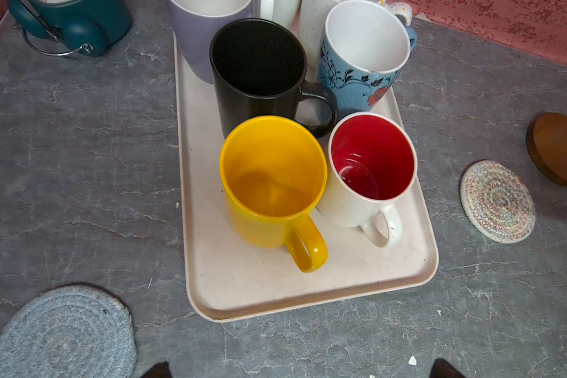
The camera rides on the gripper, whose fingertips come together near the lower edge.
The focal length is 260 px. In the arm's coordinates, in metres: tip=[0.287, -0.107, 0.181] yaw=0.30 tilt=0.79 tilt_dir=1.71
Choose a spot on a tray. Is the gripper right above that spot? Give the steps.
Tray: at (244, 281)
Going straight down, the gripper lands at: (267, 339)
Error right in the image ~ -0.025 m
Error up in the image ~ 0.051 m
Image right, in the arm's axes = (cos(yaw), sin(yaw)) = (cos(0.30), sin(0.30)) = (0.955, 0.296)
Image up, in the arm's axes = (-sin(yaw), cos(yaw)) = (-0.296, 0.955)
Move = error right * image right + error up * image up = -0.025 * (0.955, 0.296) + 0.051 * (-0.296, 0.955) = (-0.039, 0.041) m
Goal = tip + move = (0.287, -0.107) + (-0.039, 0.041) = (0.248, -0.066) m
Distance to move = sqrt((-0.039)**2 + 0.041**2) = 0.057 m
Lined up (within 0.02 m)? 0.057 >= 0.02, so no
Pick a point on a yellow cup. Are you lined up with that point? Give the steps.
Yellow cup: at (273, 160)
Going straight down, the gripper lands at: (267, 339)
Error right in the image ~ -0.004 m
Error up in the image ~ 0.154 m
Image right, in the arm's axes = (cos(yaw), sin(yaw)) = (cos(0.30), sin(0.30)) = (0.955, 0.296)
Image up, in the arm's axes = (-sin(yaw), cos(yaw)) = (-0.296, 0.955)
Move = error right * image right + error up * image up = -0.004 * (0.955, 0.296) + 0.154 * (-0.296, 0.955) = (-0.049, 0.146) m
Goal = tip + move = (0.287, -0.107) + (-0.049, 0.146) = (0.238, 0.039) m
Distance to move = sqrt((-0.049)**2 + 0.146**2) = 0.154 m
Lined up (within 0.02 m)? 0.154 >= 0.02, so no
